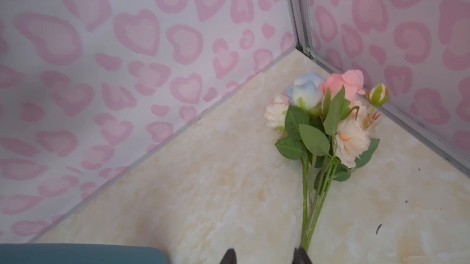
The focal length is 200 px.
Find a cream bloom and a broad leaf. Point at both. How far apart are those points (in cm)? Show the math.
Cream bloom: pixel (276, 111), depth ≈ 34.3 cm
Broad leaf: pixel (298, 117), depth ≈ 32.3 cm
Gap across the image ≈ 3.6 cm
Depth gap = 34.3 − 32.3 = 2.0 cm
Straight-line distance = √(gap across the image² + depth gap²) = √(3.6² + 2.0²) = 4.1 cm
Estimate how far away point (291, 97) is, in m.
0.34
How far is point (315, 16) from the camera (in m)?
0.44
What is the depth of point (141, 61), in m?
0.38
